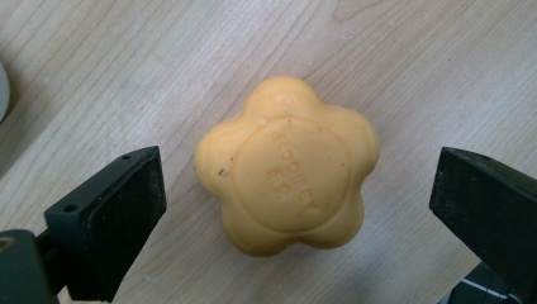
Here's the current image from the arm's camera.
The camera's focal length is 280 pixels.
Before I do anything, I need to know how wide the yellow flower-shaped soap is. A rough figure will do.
Maybe 0.06 meters.
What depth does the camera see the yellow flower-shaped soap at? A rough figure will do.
The camera is 0.09 meters from the yellow flower-shaped soap.
